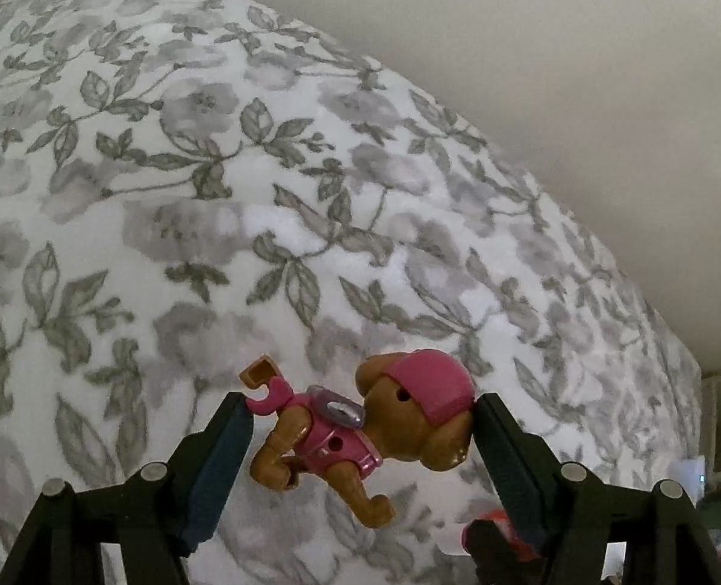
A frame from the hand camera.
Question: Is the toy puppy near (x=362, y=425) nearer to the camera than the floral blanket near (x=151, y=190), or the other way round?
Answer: The toy puppy.

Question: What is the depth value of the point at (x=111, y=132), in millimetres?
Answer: 201 millimetres.

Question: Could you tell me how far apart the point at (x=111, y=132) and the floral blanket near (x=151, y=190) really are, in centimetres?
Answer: 7 centimetres.

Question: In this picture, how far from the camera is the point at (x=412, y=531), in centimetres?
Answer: 18 centimetres.

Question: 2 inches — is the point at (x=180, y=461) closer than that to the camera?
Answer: Nope.

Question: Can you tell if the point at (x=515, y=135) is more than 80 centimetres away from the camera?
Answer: Nope.

